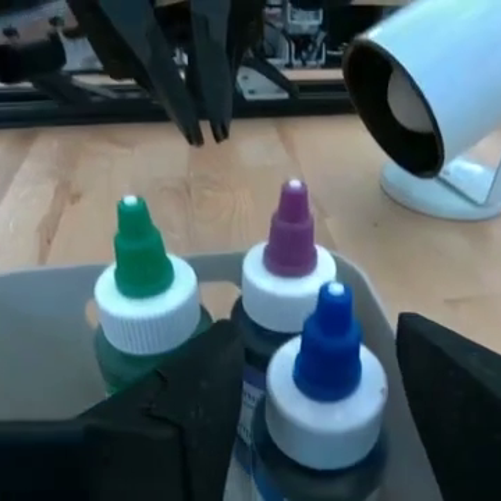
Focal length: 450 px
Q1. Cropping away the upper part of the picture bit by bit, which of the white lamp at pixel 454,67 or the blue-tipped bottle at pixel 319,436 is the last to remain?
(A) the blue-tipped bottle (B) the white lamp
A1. (A) the blue-tipped bottle

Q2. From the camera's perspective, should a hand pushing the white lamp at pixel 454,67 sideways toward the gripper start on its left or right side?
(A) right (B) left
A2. (A) right

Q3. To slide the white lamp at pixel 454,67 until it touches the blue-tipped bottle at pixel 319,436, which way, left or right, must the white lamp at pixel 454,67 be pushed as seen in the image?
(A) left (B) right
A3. (A) left

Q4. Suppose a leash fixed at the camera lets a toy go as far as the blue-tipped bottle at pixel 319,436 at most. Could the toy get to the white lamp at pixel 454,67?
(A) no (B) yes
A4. (A) no

